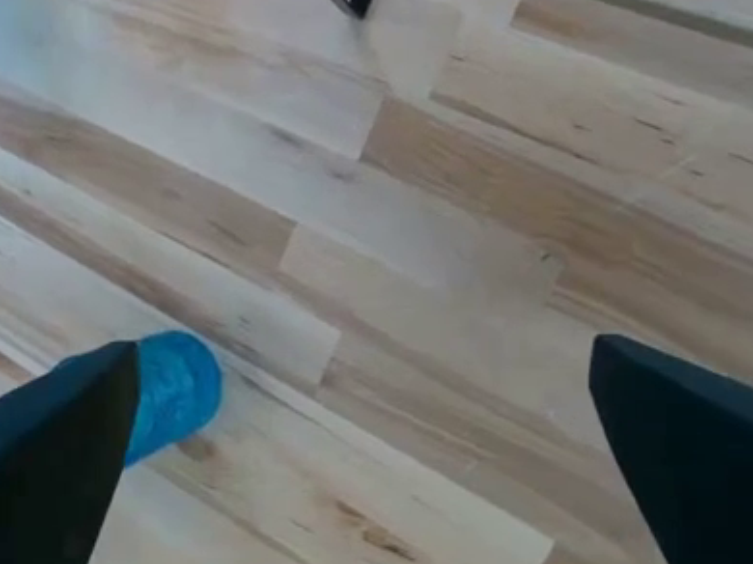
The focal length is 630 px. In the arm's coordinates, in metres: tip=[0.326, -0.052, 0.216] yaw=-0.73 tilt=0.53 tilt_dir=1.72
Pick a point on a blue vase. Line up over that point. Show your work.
Blue vase: at (168, 391)
Going straight down, the gripper lands at: (513, 278)
Gap right in the picture ≈ -0.166 m
Gap up in the picture ≈ -0.060 m
Picture right, in the arm's axes = (cos(yaw), sin(yaw)) = (cos(-0.73), sin(-0.73)) = (0.745, -0.667)
Picture up, in the arm's axes = (-sin(yaw), cos(yaw)) = (0.667, 0.745)
Move = gap right · picture right + gap up · picture up = -0.166 · (0.745, -0.667) + (-0.060) · (0.667, 0.745) = (-0.164, 0.066) m
Target = tip + move = (0.326, -0.052) + (-0.164, 0.066) = (0.162, 0.014) m
Length of the move = √((-0.164)² + 0.066²) = 0.177 m
Lined up already (within 0.02 m)? 0.177 ≥ 0.02, so no
